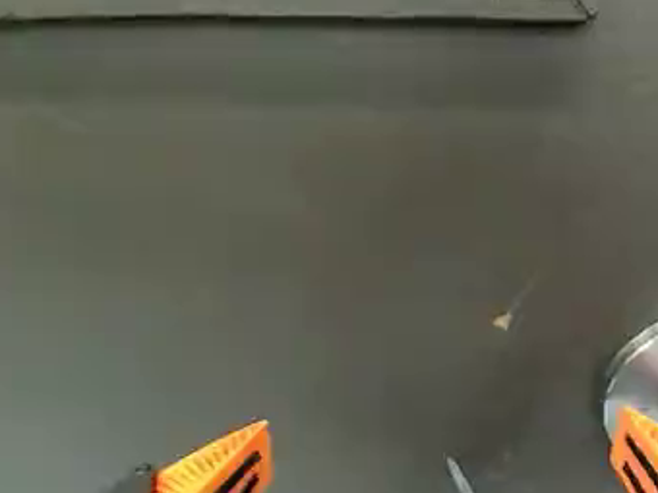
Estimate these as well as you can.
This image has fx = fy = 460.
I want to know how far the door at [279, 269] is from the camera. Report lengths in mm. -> 206 millimetres
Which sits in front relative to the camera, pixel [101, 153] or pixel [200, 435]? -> Pixel [101, 153]
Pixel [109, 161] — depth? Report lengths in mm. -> 211 millimetres
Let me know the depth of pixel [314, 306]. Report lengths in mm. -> 207 millimetres
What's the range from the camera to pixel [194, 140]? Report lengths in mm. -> 199 millimetres
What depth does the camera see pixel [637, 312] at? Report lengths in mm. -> 168 millimetres
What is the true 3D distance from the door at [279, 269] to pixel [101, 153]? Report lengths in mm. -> 79 millimetres
